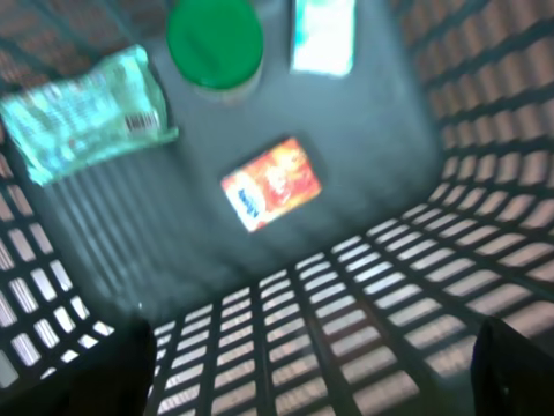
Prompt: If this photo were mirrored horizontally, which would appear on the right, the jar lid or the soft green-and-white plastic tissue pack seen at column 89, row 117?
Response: the soft green-and-white plastic tissue pack

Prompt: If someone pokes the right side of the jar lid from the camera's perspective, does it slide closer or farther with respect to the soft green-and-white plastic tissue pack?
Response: closer

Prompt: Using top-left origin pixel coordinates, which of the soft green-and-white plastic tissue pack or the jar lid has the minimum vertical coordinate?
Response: the jar lid

